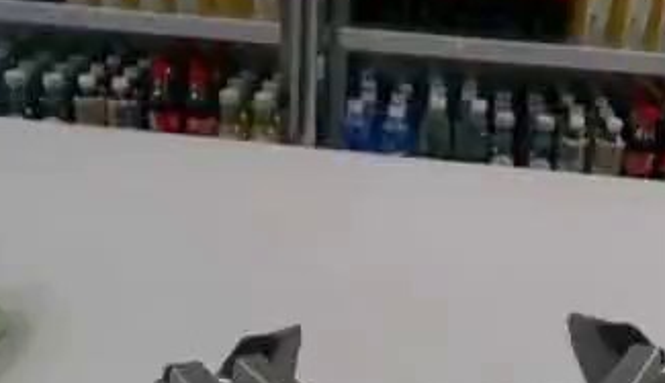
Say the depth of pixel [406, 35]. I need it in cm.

126 cm

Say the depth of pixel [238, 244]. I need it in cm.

48 cm

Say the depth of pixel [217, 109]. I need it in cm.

142 cm

